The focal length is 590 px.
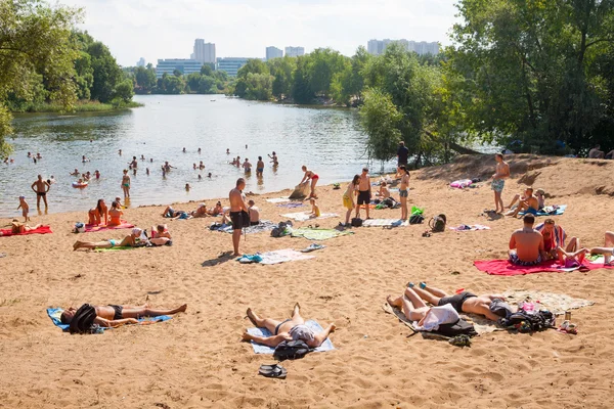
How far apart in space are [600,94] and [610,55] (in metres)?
2.04

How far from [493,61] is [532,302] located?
21585 millimetres

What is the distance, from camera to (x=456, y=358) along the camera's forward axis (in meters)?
7.09

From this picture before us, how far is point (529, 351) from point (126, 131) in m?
58.8

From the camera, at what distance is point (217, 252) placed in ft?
47.2

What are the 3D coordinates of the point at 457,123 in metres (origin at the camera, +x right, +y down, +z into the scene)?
(7.77, -4.19, 30.28)

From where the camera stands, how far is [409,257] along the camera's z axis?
1252 cm

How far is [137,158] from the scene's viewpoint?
41.4 m

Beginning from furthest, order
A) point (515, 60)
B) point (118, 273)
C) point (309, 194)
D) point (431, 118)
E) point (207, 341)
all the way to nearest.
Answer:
point (431, 118), point (515, 60), point (309, 194), point (118, 273), point (207, 341)

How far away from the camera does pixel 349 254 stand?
13.1m

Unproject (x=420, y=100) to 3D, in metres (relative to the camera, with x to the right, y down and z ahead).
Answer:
(6.26, -5.75, 32.59)

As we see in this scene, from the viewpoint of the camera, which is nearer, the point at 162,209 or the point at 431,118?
the point at 162,209

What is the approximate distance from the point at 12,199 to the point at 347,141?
1134 inches

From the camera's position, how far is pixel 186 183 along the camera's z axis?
30.7 m

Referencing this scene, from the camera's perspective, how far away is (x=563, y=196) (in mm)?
17656

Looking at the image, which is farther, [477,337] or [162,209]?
[162,209]

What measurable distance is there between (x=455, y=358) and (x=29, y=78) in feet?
40.9

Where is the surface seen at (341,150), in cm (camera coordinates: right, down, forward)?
(258, -404, 4428)

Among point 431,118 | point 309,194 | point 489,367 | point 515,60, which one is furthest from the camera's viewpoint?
point 431,118

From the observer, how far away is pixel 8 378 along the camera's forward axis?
6.48m

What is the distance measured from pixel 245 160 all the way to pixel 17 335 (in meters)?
30.9

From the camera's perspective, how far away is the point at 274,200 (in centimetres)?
2306

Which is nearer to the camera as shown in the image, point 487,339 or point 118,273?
point 487,339
